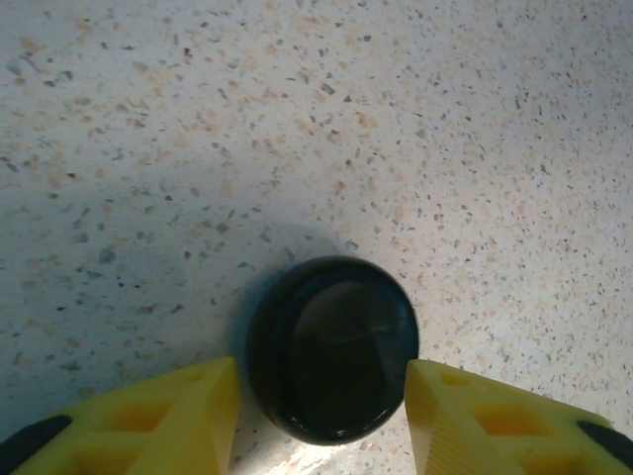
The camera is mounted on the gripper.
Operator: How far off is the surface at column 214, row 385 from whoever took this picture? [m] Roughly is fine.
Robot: About 0.07 m from the camera.
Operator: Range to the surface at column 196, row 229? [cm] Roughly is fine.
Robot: It's roughly 10 cm from the lens.
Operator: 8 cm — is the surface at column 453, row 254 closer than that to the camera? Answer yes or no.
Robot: no
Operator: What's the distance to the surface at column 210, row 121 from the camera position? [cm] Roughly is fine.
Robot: Roughly 11 cm.
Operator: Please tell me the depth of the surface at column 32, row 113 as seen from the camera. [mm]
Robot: Close to 89 mm.
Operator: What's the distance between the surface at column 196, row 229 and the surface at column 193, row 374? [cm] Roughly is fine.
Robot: approx 4 cm
